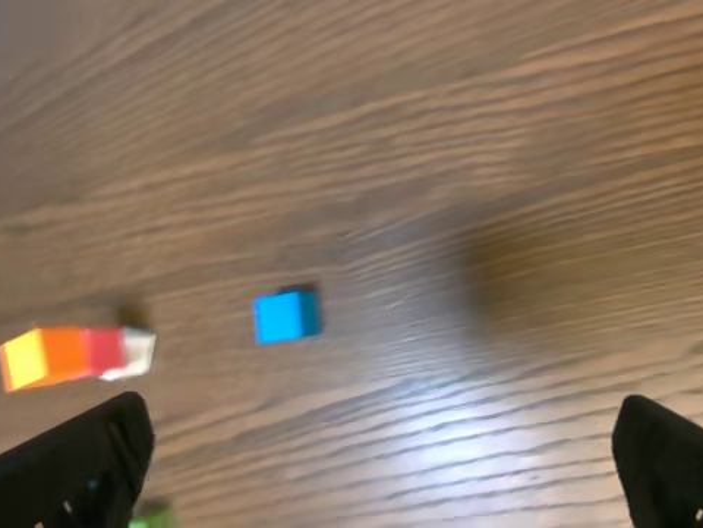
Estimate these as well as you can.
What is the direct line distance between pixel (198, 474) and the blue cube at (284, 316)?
5.0 in
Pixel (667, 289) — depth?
8.9 in
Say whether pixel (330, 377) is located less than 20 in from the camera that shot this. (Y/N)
Y
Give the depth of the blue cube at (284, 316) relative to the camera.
10.5 in
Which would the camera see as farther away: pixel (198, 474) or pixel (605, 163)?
Pixel (198, 474)
